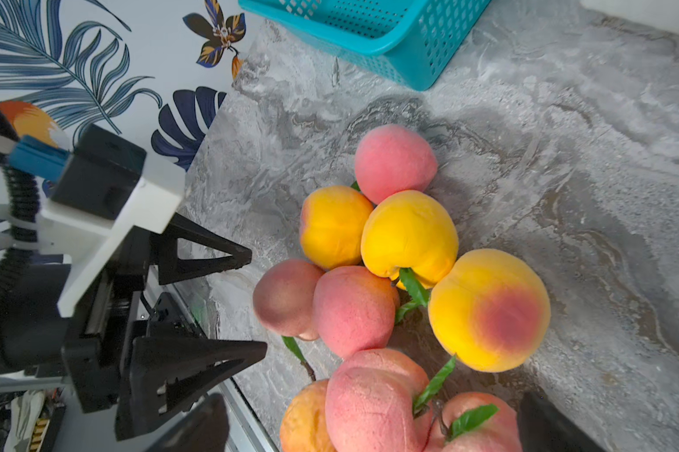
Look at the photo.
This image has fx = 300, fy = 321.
Measured at the fingertips, my distance to the yellow peach at (490, 301) is 11.3 cm.
To grasp the green leaf at (439, 377), the jaws have to slide right.
The forward offset of the green leaf at (439, 377) from the gripper's fingertips along the gripper's pointing direction is 7.6 cm.
